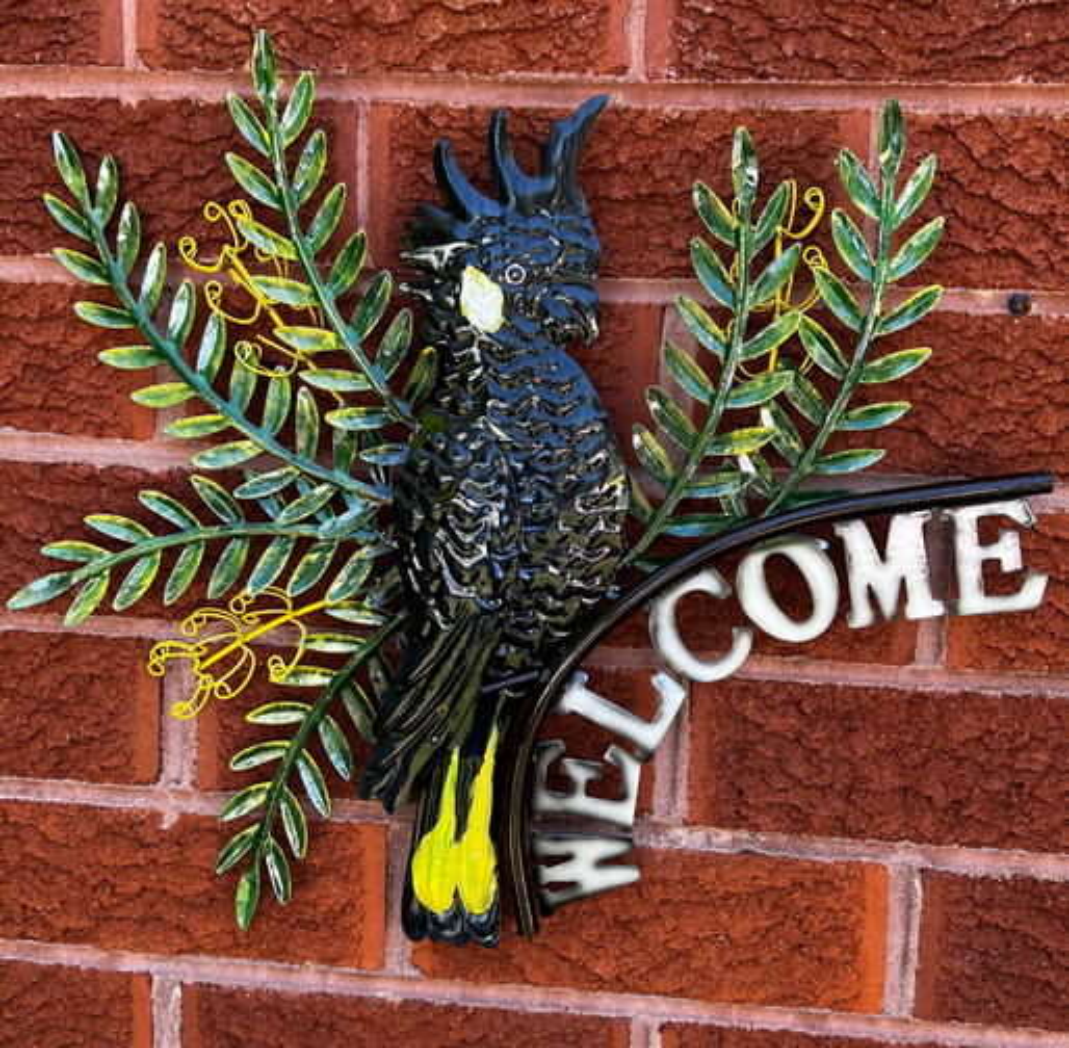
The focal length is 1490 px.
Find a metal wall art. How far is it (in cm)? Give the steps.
Pixel: (491, 483)
Edge pixels: (17, 599), (1049, 483)
Size in the image = sqrt((1049 - 17)^2 + (599 - 483)^2) = 1038 px
Actual size ≈ 48.6 cm
Depth = focal length * actual size / size in the image = 1490 * 48.6 / 1038 = 69.8 cm
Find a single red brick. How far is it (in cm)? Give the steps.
Pixel: (610, 169)
Edge pixels: (373, 173), (864, 152)
Size in the image = sqrt((864 - 373)^2 + (173 - 152)^2) = 491 px
Actual size ≈ 23.4 cm
Depth = focal length * actual size / size in the image = 1490 * 23.4 / 491 = 71.0 cm
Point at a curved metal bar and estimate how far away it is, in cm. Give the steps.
Pixel: (687, 568)
Edge pixels: (508, 784), (1049, 473)
Size in the image = sqrt((1049 - 508)^2 + (784 - 473)^2) = 624 px
Actual size ≈ 28.8 cm
Depth = focal length * actual size / size in the image = 1490 * 28.8 / 624 = 68.8 cm
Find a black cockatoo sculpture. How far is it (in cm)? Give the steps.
Pixel: (491, 504)
Edge pixels: (448, 940), (554, 123)
Size in the image = sqrt((554 - 448)^2 + (940 - 123)^2) = 824 px
Actual size ≈ 37.3 cm
Depth = focal length * actual size / size in the image = 1490 * 37.3 / 824 = 67.4 cm
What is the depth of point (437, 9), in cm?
71.1
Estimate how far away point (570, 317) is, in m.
0.673
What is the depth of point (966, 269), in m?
0.711
